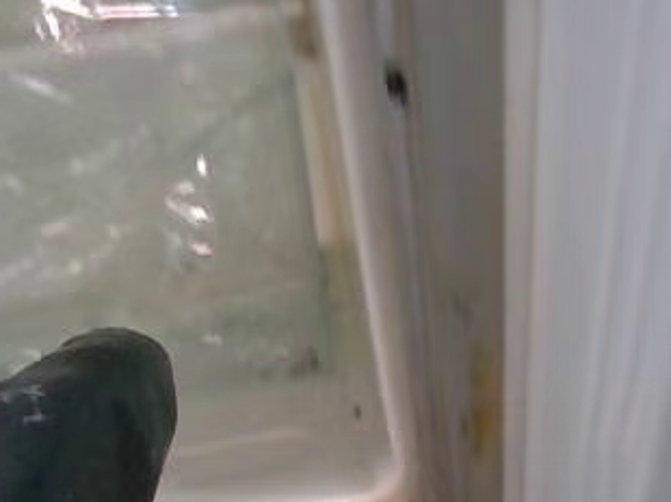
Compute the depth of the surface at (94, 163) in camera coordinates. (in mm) About 402 millimetres.
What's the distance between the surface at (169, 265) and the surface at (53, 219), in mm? Somewhere around 58 millimetres.
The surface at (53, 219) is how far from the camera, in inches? It's 16.5 inches away.
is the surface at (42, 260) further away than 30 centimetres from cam yes
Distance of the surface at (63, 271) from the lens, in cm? Looks like 43.9 centimetres.
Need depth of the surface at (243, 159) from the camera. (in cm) Roughly 40.4 centimetres.
